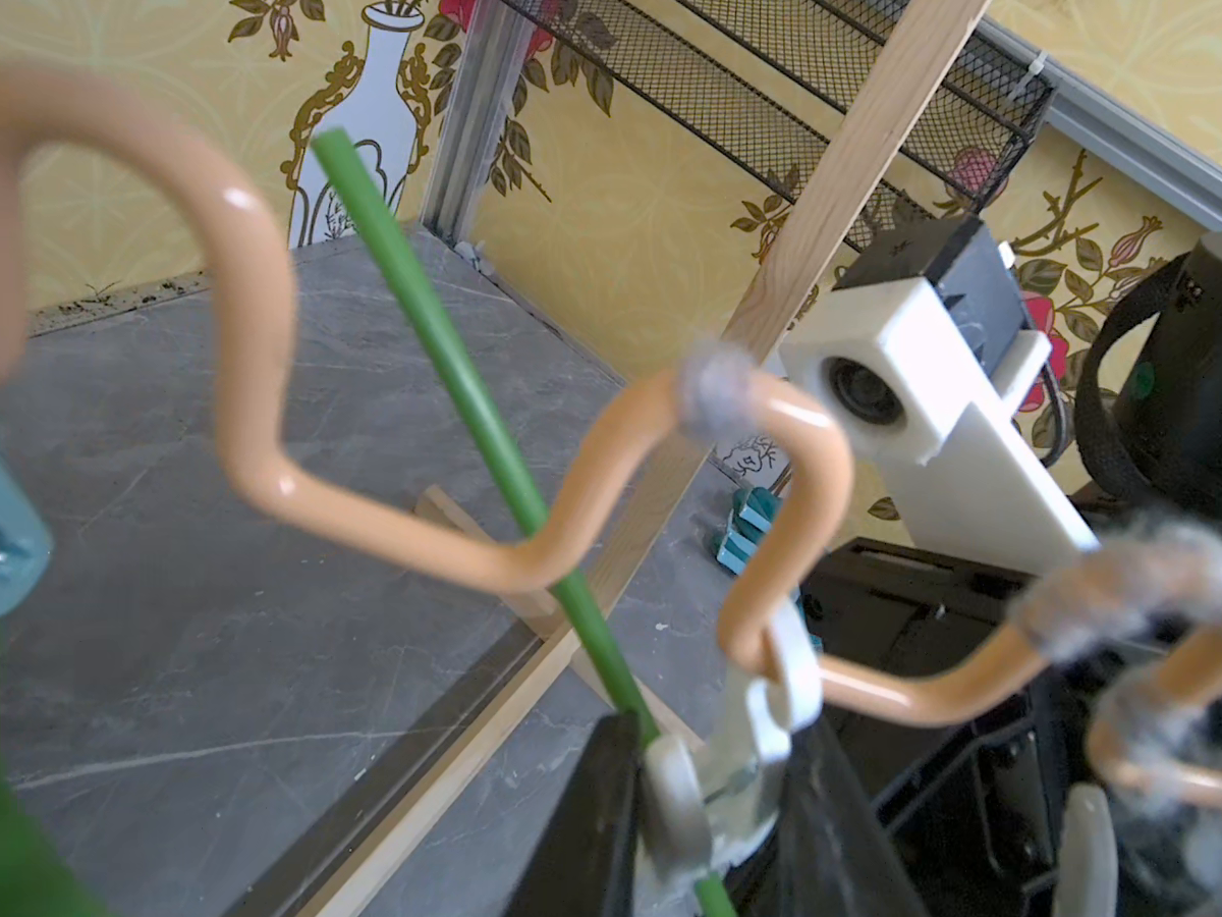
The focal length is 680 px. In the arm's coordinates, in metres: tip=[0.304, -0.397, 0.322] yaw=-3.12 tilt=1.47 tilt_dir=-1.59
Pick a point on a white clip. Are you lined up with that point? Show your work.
White clip: pixel (763, 725)
Where the gripper would land if lowered straight down: (699, 750)
Offset right in the picture ~ 0.001 m
Offset up in the picture ~ -0.004 m
Picture right, in the arm's axes = (cos(yaw), sin(yaw)) = (cos(-3.12), sin(-3.12)) = (-1.000, -0.022)
Picture up, in the arm's axes = (-sin(yaw), cos(yaw)) = (0.022, -1.000)
Move = offset right * picture right + offset up * picture up = 0.001 * (-1.000, -0.022) + (-0.004) * (0.022, -1.000) = (-0.001, 0.004) m
New position = tip + move = (0.304, -0.397) + (-0.001, 0.004) = (0.303, -0.393) m
Distance to move = sqrt((-0.001)**2 + 0.004**2) = 0.004 m
Lined up (within 0.02 m)? 0.004 < 0.02, so yes
